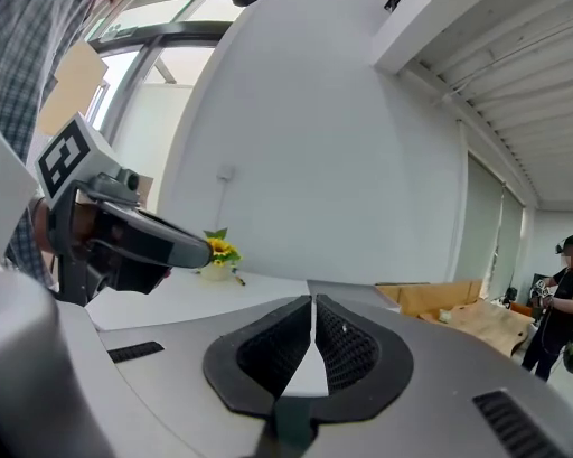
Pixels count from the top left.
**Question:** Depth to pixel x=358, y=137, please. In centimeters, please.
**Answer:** 94.9 cm

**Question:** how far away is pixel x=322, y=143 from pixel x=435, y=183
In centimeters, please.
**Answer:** 104.9 cm

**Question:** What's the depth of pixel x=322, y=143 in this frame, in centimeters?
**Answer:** 93.6 cm

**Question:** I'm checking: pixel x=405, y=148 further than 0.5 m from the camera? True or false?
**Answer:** True

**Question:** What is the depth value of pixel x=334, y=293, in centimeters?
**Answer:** 73.1 cm

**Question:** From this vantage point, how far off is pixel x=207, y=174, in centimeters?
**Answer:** 90.4 cm

